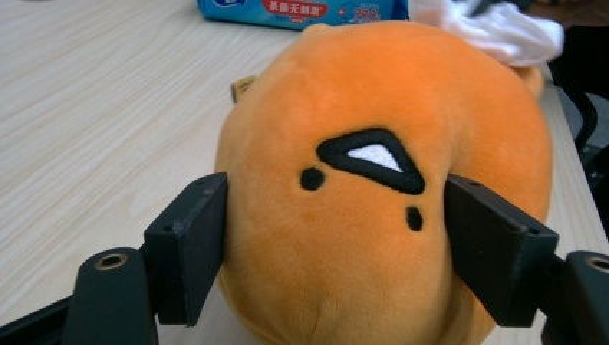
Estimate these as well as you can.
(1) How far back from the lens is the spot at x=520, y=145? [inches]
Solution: 3.4 inches
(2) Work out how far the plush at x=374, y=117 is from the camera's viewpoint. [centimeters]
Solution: 8.0 centimeters
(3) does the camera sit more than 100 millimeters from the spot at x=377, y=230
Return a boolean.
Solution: False
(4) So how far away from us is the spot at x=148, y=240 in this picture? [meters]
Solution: 0.062 meters
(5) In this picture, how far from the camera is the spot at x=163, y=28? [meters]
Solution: 0.294 meters
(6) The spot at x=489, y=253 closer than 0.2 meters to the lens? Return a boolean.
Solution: True
